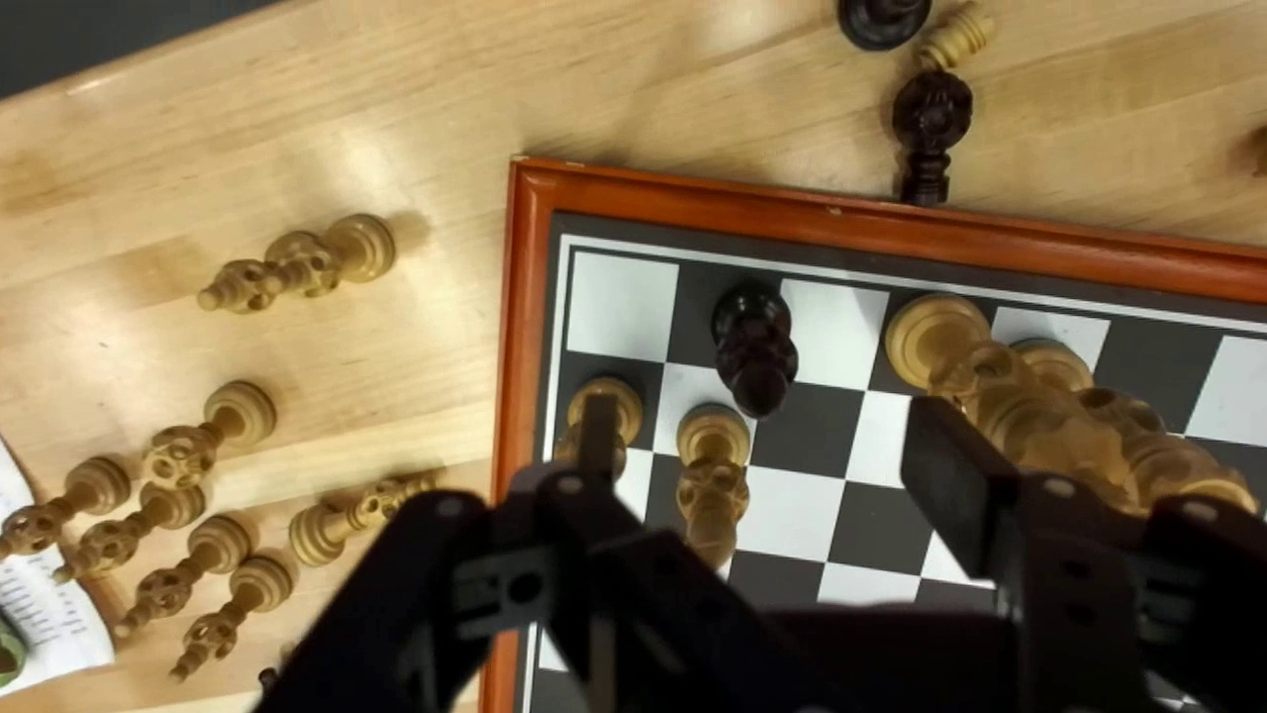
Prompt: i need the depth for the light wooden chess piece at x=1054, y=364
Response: ~0.260 metres.

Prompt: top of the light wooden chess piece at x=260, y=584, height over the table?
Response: ~0.062 metres.

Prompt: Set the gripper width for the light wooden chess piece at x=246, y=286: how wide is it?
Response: ~0.022 metres.

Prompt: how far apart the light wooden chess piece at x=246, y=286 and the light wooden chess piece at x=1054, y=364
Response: ~0.293 metres.

